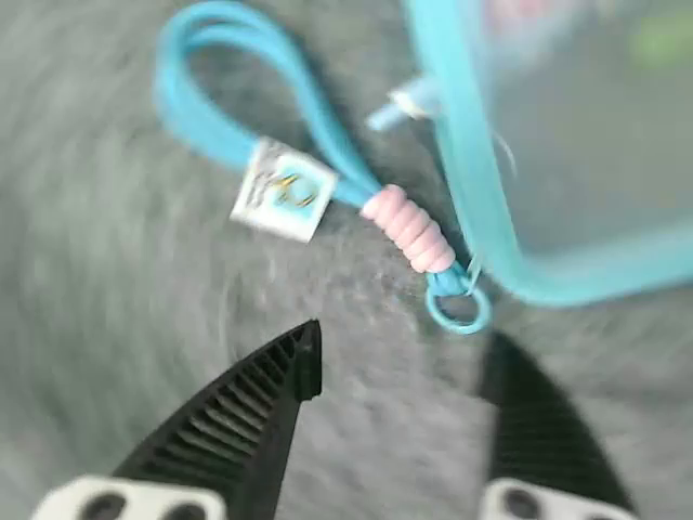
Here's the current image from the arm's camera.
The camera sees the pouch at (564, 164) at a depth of 7 in.
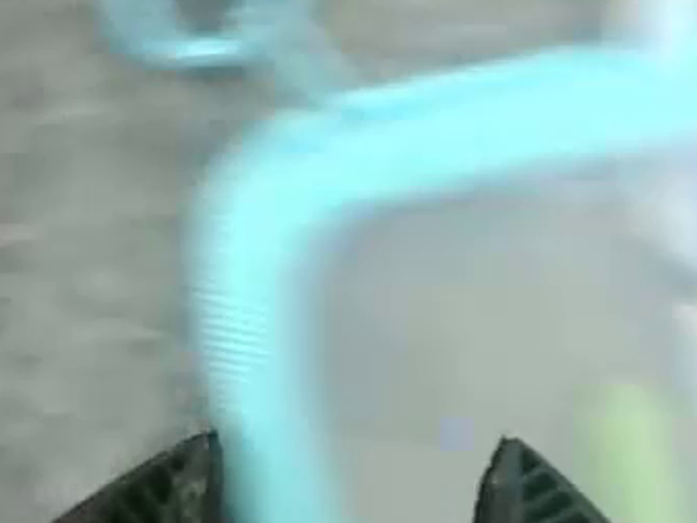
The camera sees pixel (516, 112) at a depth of 7 in.
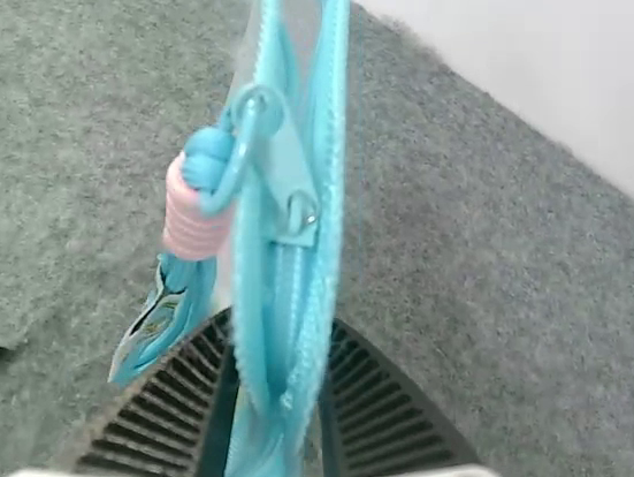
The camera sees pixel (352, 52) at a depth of 15 in.
